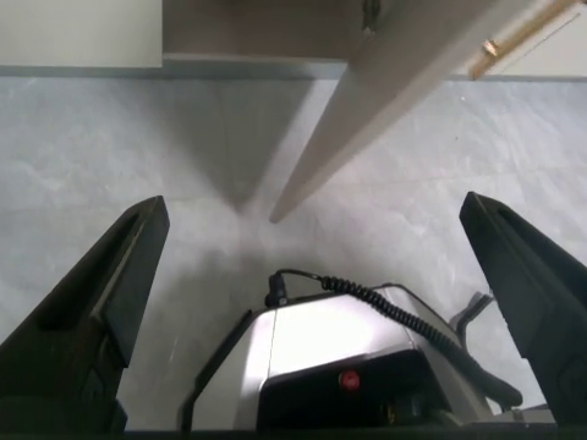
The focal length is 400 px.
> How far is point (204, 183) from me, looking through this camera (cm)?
About 81.4 centimeters.
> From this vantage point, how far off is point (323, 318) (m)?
About 0.554 meters.
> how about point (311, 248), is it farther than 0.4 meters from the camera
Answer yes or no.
Yes.
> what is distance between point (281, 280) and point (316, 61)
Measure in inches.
About 18.3 inches.
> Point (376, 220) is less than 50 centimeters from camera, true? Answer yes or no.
No.
